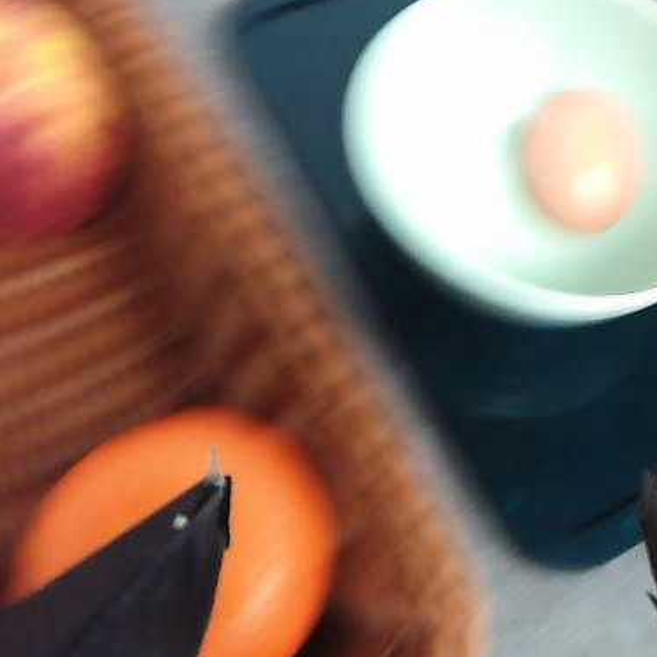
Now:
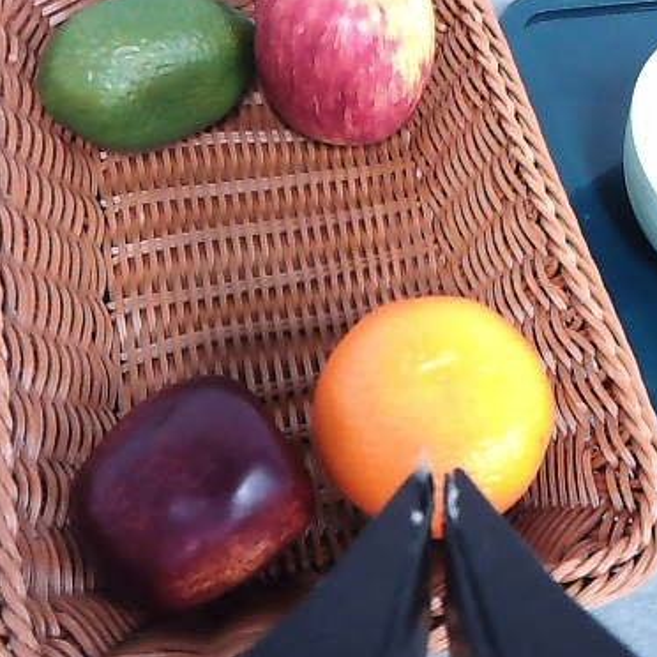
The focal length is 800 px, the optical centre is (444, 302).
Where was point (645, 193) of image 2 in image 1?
[401, 223]
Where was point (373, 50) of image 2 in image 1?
[9, 136]
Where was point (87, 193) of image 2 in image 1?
out of view
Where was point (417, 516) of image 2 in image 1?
on the gripper
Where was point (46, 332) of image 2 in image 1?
out of view
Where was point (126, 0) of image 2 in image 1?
out of view
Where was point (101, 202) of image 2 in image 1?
out of view
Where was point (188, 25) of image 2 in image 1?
out of view
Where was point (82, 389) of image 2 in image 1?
out of view
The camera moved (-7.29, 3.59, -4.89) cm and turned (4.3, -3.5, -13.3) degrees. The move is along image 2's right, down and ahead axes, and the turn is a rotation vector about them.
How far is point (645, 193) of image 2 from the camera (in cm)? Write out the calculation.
In image 1: (401, 223)
Lens distortion: small
With the camera's turn undone = (401, 223) rotated by (-4.3, 3.5, 13.3) degrees = (462, 281)
Disparity in x = 462 - 645 = -183 px
Pixels from centre = 462 - 444 = 18 px
Depth = (focal length * move right - pixels from centre * move ahead) / disparity = (800 * (-7.29) - 18 * (-4.89)) / (-183) = (-5832 - (-88.02)) / (-183) = -5743.98 / (-183) = 31.4 cm
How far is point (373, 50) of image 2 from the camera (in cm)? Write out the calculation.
In image 1: (9, 136)
Lens distortion: small
With the camera's turn undone = (9, 136) rotated by (-4.3, 3.5, 13.3) degrees = (117, 116)
Disparity in x = 117 - 373 = -256 px
Pixels from centre = 117 - 444 = -327 px
Depth = (focal length * move right - pixels from centre * move ahead) / disparity = (800 * (-7.29) - (-327) * (-4.89)) / (-256) = (-5832 - 1599.03) / (-256) = -7431.03 / (-256) = 29.0 cm
